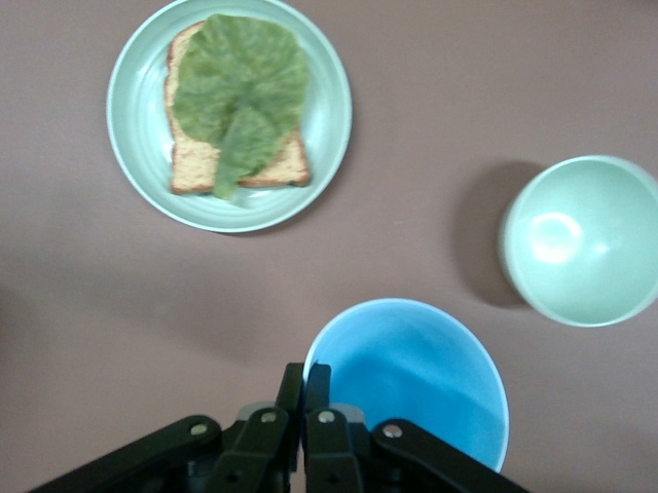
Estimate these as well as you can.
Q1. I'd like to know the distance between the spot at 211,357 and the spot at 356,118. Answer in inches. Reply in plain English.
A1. My estimate is 9.9 in.

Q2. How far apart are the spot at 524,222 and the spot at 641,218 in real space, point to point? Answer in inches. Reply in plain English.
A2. Looks like 3.5 in.

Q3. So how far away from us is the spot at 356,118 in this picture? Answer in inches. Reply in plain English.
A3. I'd estimate 14.0 in.

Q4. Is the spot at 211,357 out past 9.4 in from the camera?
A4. Yes.

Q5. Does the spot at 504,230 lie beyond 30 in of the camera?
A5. No.

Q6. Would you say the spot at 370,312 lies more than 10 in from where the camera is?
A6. No.

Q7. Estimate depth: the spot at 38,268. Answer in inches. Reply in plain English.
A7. Maybe 13.8 in.

